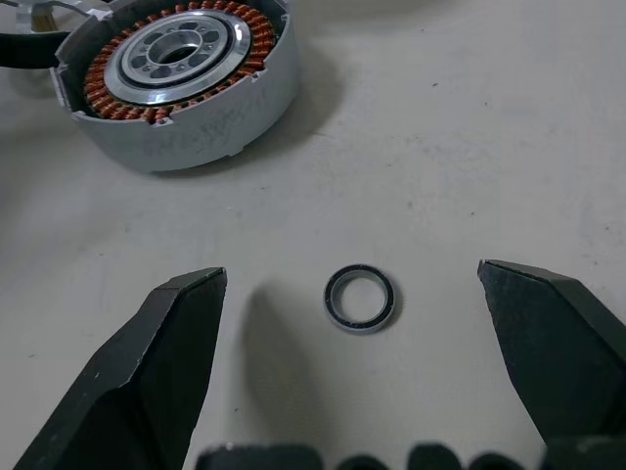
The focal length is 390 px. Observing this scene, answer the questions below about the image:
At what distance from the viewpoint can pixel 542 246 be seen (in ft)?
0.377

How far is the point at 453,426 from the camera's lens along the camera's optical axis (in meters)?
0.092

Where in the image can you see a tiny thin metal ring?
(360, 298)

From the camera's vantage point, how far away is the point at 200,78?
13.9 centimetres

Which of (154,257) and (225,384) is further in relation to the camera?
(154,257)

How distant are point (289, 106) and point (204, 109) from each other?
47 mm

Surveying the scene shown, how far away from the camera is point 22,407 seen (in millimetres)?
108

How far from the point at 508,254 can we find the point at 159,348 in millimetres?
99

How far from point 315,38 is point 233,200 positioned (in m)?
0.104

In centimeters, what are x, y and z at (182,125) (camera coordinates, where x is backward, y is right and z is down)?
(-13.0, -4.3, -3.6)

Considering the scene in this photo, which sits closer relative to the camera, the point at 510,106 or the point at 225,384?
the point at 225,384

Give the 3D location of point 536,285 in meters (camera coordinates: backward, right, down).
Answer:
(-0.077, 0.046, 0.010)

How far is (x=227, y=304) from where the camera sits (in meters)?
0.118

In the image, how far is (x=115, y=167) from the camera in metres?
0.162

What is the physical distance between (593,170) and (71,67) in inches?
7.89

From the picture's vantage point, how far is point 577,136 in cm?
13.6

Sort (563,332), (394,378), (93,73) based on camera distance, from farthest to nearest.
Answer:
(93,73), (394,378), (563,332)

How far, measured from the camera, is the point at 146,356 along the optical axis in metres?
0.061
